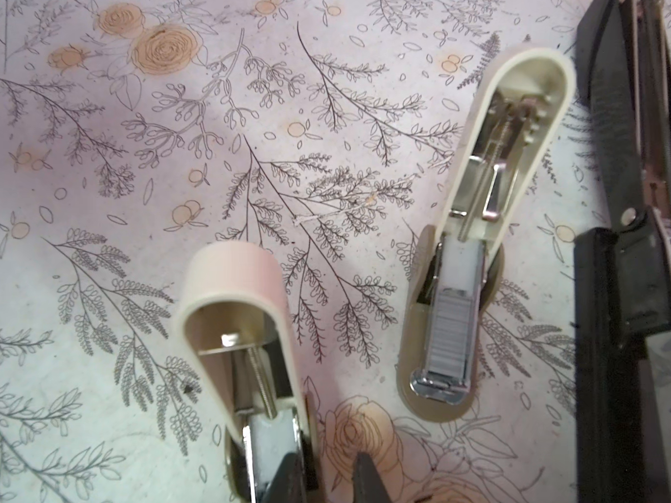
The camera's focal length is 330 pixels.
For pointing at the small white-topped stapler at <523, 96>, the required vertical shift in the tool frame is up.
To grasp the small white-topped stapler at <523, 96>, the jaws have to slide right.
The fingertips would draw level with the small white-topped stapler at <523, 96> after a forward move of 4.0 cm.
